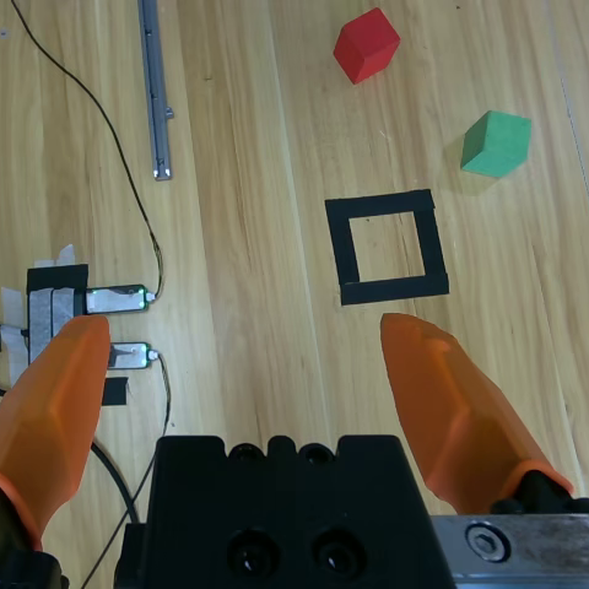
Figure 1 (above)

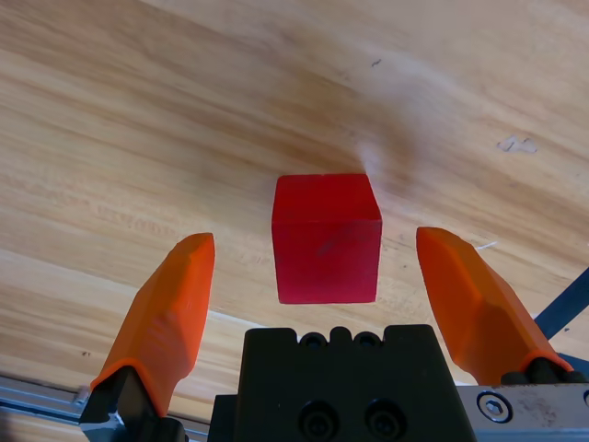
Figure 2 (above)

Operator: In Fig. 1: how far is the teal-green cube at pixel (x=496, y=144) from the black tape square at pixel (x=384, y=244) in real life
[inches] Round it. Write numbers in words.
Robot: Five inches
